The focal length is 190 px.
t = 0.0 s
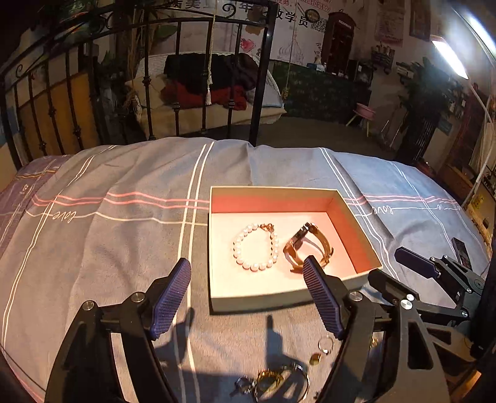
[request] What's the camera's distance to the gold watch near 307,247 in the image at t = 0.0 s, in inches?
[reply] ~10.0 in
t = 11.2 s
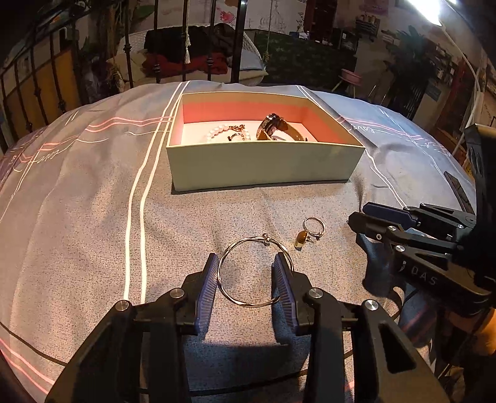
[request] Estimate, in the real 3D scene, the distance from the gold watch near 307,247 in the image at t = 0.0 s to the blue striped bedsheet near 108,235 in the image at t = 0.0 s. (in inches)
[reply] ~10.9 in
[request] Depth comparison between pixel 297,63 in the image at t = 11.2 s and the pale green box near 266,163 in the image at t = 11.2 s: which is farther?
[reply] pixel 297,63 in the image at t = 11.2 s
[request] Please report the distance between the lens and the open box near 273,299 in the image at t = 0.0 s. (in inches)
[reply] ~6.4 in
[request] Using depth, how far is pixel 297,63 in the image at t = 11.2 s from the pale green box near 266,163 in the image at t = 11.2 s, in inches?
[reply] ~103.1 in
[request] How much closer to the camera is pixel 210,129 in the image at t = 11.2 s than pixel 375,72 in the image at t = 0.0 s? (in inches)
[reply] 69.9 in
